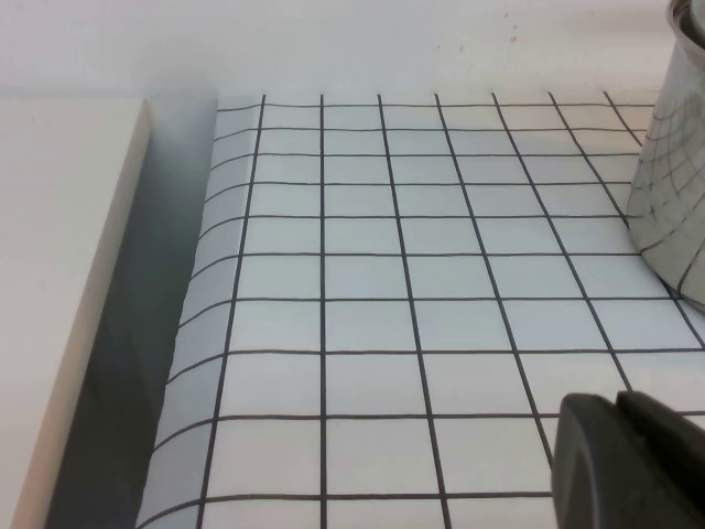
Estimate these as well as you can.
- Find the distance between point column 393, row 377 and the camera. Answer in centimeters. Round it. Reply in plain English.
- In camera coordinates, point column 393, row 377 has a depth of 34 centimeters.
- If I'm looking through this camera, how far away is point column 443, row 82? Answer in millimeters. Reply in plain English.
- The camera is separated from point column 443, row 82 by 603 millimeters.
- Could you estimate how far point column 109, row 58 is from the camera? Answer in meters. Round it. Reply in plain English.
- The distance from the camera to point column 109, row 58 is 0.59 meters.
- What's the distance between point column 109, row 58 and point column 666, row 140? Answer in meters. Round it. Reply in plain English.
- The distance from point column 109, row 58 to point column 666, row 140 is 0.46 meters.
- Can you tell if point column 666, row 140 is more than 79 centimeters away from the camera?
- No.
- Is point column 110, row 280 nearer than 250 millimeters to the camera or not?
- No.
